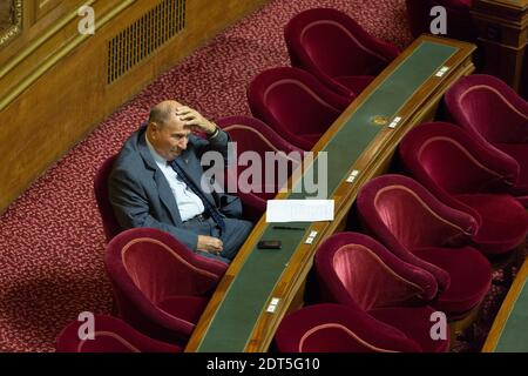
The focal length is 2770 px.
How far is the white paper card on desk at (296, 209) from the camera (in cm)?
1050.2
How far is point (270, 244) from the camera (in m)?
10.172
